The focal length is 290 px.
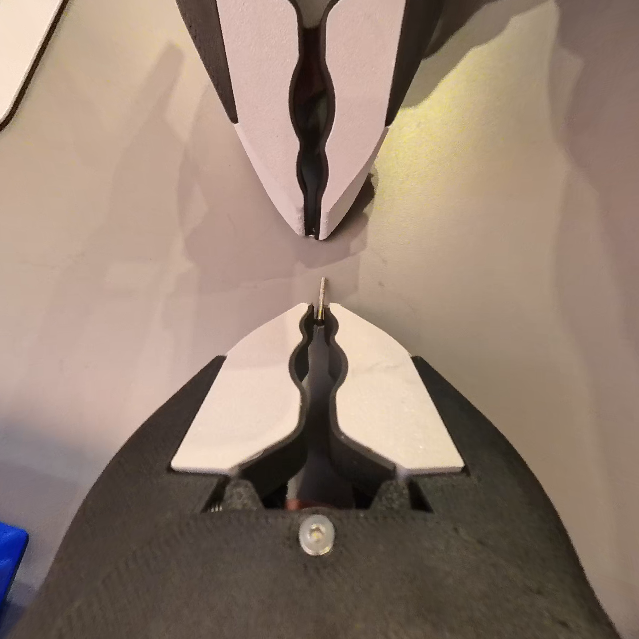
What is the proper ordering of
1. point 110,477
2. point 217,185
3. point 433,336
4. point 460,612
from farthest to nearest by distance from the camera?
point 217,185, point 433,336, point 110,477, point 460,612

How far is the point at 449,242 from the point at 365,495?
133 millimetres

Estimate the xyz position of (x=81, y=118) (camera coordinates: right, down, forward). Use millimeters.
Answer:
(-144, -121, 183)

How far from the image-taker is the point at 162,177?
17.2cm

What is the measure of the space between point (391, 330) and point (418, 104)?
136 mm

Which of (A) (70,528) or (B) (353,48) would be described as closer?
(A) (70,528)

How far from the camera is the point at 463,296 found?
0.151 m

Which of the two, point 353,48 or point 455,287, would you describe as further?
point 455,287

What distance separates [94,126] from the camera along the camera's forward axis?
0.182 meters

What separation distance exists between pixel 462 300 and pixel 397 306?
0.033 m

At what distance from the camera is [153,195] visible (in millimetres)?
170

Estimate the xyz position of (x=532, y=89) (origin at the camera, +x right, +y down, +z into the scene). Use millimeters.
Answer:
(124, -134, 176)

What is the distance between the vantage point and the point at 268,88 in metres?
0.114

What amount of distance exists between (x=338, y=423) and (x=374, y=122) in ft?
0.385

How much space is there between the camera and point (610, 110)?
171 millimetres

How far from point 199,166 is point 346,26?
4.11 inches

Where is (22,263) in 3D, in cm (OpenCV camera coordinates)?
(-16.3, -3.0, 16.3)

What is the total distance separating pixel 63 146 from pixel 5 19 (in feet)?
0.342

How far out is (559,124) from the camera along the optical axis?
0.171m

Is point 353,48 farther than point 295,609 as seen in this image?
Yes

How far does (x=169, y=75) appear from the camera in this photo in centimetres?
18.8

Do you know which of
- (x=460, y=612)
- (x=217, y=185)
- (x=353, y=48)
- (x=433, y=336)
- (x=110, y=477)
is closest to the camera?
(x=460, y=612)

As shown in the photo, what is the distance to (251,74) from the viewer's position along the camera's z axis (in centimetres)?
11.1
